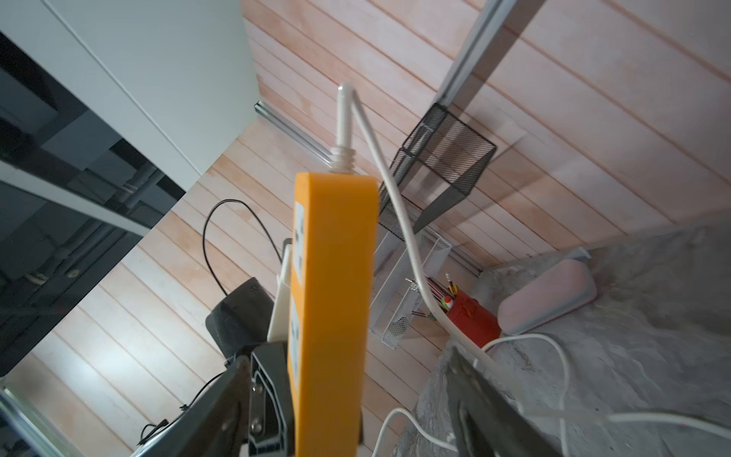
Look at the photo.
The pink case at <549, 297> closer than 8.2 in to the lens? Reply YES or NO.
NO
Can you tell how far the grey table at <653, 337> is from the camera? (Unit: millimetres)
That's 308 mm.
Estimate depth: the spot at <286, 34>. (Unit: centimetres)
Approximately 63.0 cm.
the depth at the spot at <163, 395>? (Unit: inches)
Approximately 28.0 in.
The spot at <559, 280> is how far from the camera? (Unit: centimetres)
It's roughly 43.3 cm from the lens.
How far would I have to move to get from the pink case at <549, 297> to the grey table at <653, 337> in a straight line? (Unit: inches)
That's roughly 5.2 in.
